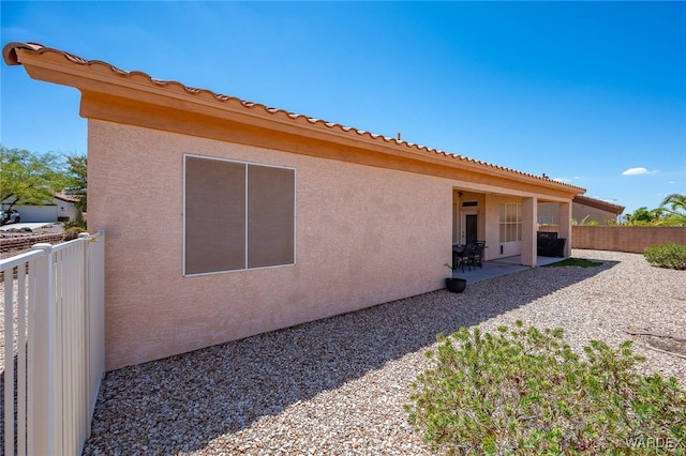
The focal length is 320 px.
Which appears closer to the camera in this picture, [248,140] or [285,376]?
[285,376]

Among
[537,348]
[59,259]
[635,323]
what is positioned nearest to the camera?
[59,259]

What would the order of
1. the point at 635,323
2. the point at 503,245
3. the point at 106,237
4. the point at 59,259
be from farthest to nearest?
the point at 503,245, the point at 635,323, the point at 106,237, the point at 59,259

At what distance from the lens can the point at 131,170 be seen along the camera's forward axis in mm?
4383

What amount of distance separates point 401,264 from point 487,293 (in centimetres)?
287

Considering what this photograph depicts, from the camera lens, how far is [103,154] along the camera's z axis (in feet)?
13.8

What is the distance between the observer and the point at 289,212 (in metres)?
6.03

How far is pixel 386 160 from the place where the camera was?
7770 millimetres

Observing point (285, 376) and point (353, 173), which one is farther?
point (353, 173)

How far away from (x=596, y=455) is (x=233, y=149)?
544 centimetres

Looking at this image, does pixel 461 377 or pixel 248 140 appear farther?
pixel 248 140

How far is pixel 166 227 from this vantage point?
468 cm

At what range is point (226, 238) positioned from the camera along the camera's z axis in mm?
5242

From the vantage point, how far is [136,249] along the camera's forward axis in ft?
14.6

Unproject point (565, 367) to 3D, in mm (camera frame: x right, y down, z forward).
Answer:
(1716, 1080, 2463)

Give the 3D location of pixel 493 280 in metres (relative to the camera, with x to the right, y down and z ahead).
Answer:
(5.14, 1.81, 10.90)

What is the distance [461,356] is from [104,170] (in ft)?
15.7

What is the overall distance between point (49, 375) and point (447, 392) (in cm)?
245

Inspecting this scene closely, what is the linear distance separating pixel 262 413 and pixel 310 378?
91cm

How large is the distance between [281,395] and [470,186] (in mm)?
8878

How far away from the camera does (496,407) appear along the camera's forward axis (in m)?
2.31

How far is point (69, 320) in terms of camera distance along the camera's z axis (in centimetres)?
228

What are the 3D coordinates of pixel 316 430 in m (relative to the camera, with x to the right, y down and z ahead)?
(-0.26, 2.01, 3.16)
